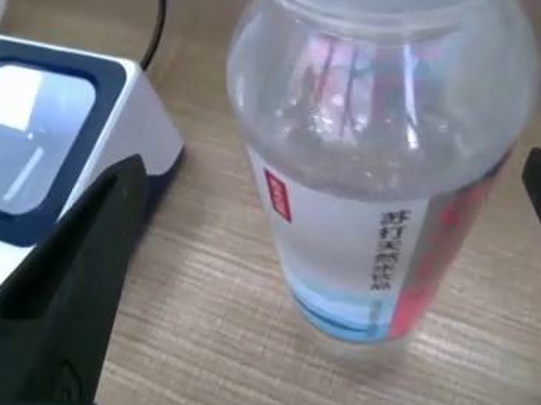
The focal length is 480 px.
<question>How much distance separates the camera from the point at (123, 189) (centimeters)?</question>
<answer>10.6 centimeters</answer>
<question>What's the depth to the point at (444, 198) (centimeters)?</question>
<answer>8.0 centimeters</answer>
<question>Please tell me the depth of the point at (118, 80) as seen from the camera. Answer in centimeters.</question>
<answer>21.7 centimeters</answer>
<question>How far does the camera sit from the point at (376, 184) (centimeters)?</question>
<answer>7.8 centimeters</answer>
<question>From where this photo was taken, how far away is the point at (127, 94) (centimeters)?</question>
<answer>21.5 centimeters</answer>
